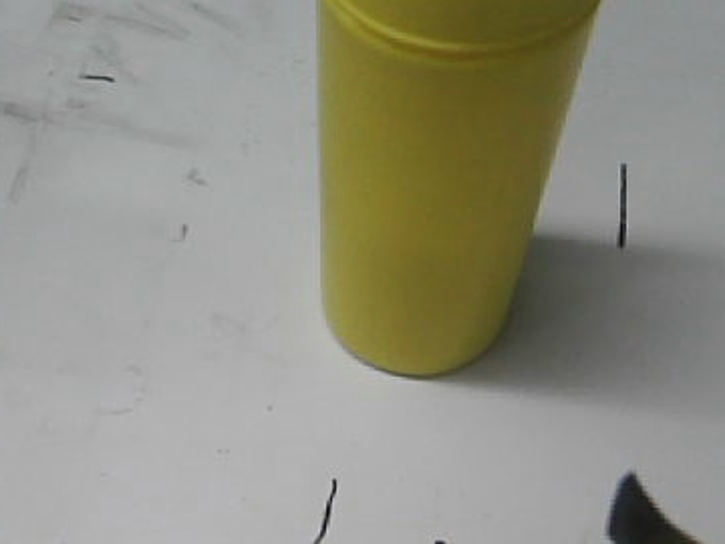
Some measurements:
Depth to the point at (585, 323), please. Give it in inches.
Depth: 13.1in.
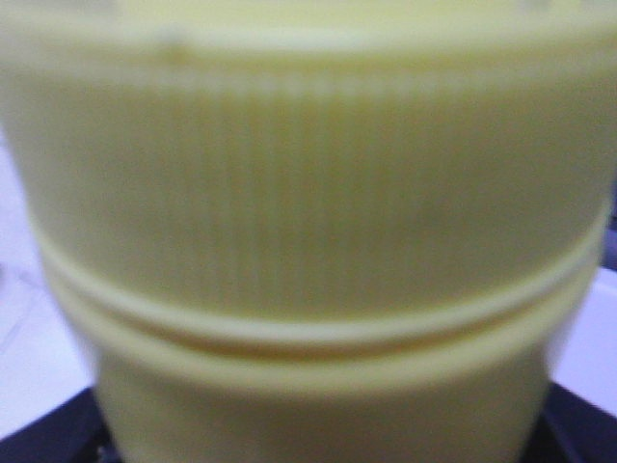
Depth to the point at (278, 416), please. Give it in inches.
Depth: 3.7in.
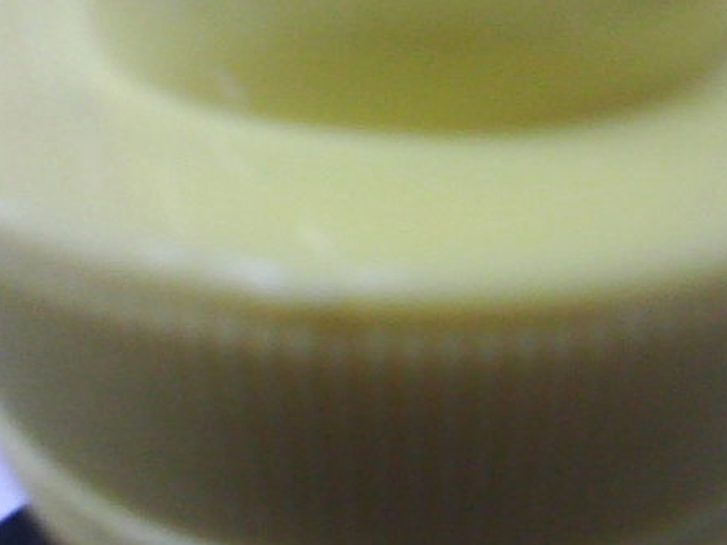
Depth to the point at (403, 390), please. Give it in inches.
Depth: 5.7in.
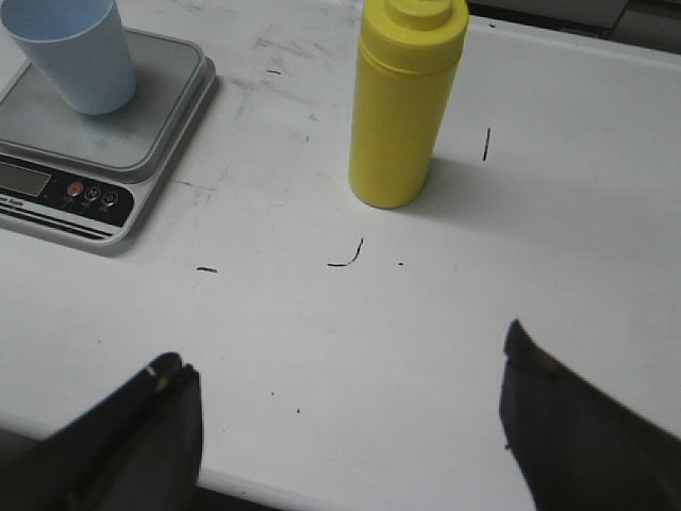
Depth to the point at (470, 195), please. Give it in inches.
Depth: 17.0in.
